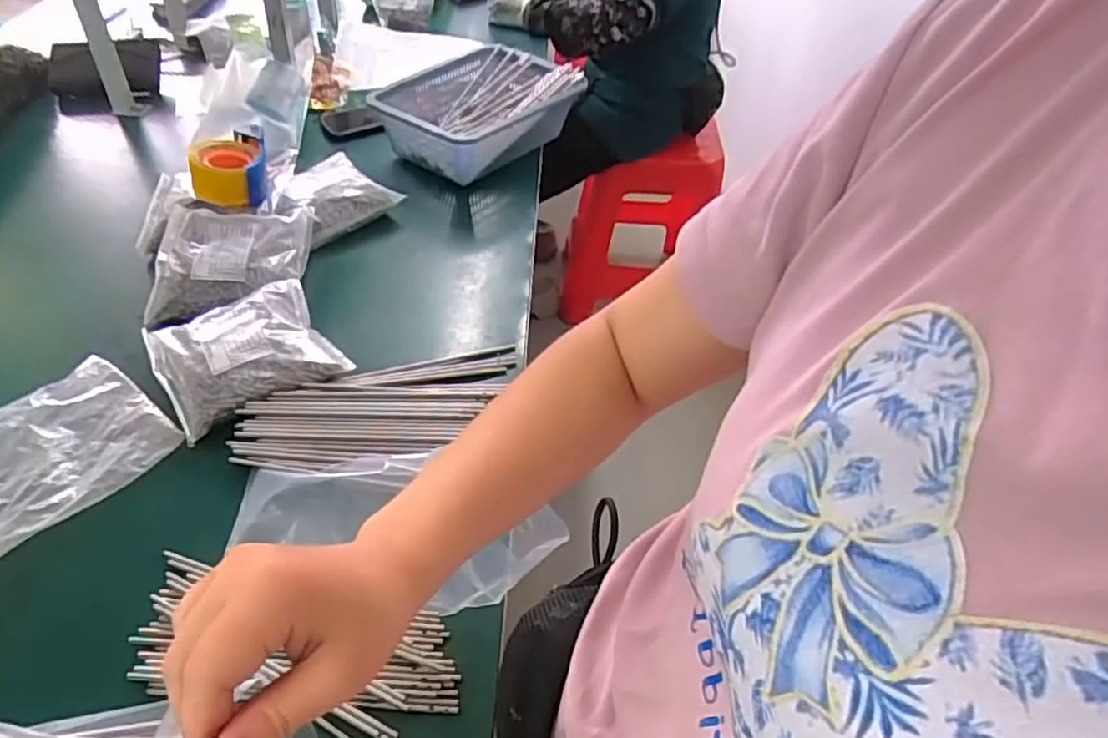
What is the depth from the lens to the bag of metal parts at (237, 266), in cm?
88.4
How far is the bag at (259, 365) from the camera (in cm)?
77.6
